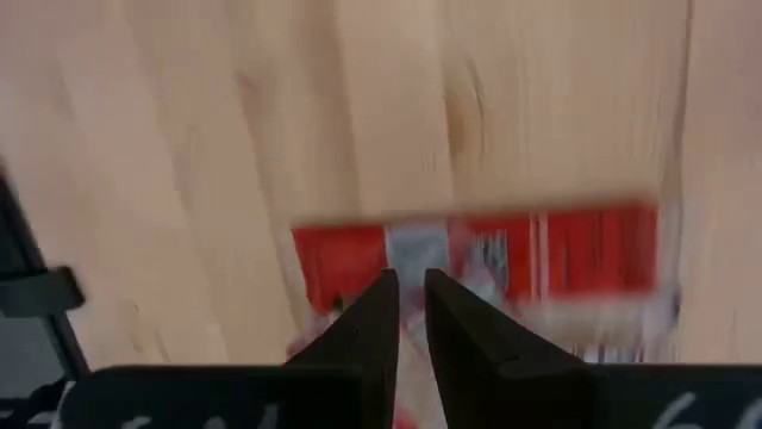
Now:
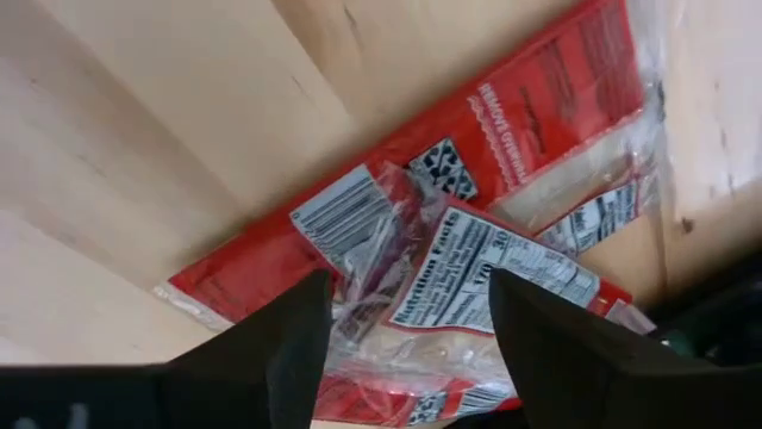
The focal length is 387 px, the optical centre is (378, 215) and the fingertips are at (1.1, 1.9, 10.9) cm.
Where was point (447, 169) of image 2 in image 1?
[495, 258]
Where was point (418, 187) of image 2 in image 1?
[471, 257]
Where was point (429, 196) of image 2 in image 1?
[476, 265]
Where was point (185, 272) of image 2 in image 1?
[305, 230]
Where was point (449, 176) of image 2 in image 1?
[494, 263]
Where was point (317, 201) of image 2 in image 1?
[404, 233]
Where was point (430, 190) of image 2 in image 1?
[478, 262]
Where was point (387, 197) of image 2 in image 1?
[448, 252]
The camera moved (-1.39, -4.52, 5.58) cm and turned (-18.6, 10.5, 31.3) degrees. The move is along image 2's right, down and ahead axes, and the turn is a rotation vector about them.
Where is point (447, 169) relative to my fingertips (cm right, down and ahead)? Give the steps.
Match in image 1: (495, 258)
Lens distortion: small
Corrected for the turn = (495, 258) rotated by (18.6, -10.5, -31.3) degrees = (398, 89)
Disparity in y = 89 − 169 = -80 px
Pixels from centre = 89 − 215 = -126 px
Depth = (focal length × move down − pixels from centre × move ahead) / disparity = (387 × (-4.52) − (-126) × 5.58) / (-80) = (-1749.24 − (-703.08)) / (-80) = -1046.16 / (-80) = 13.1 cm
Right of the camera = (x − centre x) × depth / focal length = (447 − 378) × 13.1 / 387 = 2.3 cm
Down from the camera = (y − centre y) × depth / focal length = (169 − 215) × 13.1 / 387 = -1.6 cm
Offset = (right, down, depth) − fingertips = (2.3, -1.6, 13.1) − (1.1, 1.9, 10.9) = (1.2, -3.5, 2.2) cm
Between the fingers? no
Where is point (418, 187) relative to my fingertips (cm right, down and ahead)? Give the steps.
Match in image 1: (471, 257)
Lens distortion: small
Corrected for the turn = (471, 257) rotated by (18.6, -10.5, -31.3) degrees = (377, 100)
Disparity in y = 100 − 187 = -87 px
Pixels from centre = 100 − 215 = -115 px
Depth = (focal length × move down − pixels from centre × move ahead) / disparity = (387 × (-4.52) − (-115) × 5.58) / (-87) = (-1749.24 − (-641.7)) / (-87) = -1107.54 / (-87) = 12.7 cm
Right of the camera = (x − centre x) × depth / focal length = (418 − 378) × 12.7 / 387 = 1.3 cm
Down from the camera = (y − centre y) × depth / focal length = (187 − 215) × 12.7 / 387 = -0.9 cm
Offset = (right, down, depth) − fingertips = (1.3, -0.9, 12.7) − (1.1, 1.9, 10.9) = (0.2, -2.8, 1.8) cm
Between the fingers? no
